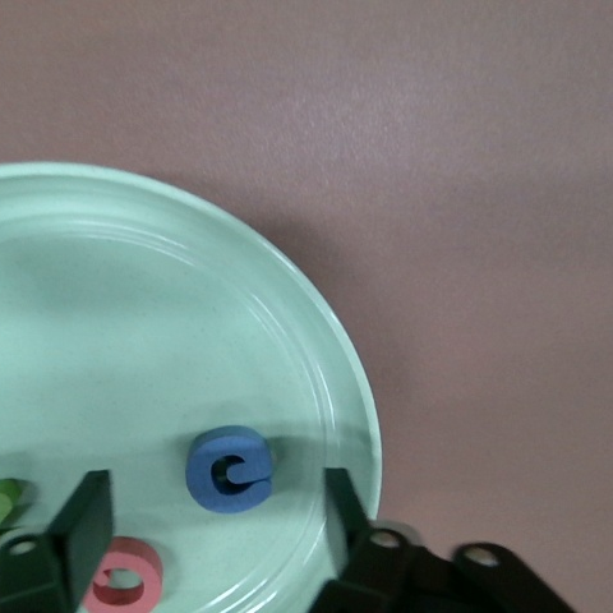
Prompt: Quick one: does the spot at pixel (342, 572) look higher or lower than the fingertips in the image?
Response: lower

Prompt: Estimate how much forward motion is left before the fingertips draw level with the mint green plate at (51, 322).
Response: 0.008 m

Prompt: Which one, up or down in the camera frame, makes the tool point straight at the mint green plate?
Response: up

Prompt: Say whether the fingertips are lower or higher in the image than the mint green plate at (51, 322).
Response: lower

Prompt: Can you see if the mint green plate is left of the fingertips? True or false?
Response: true

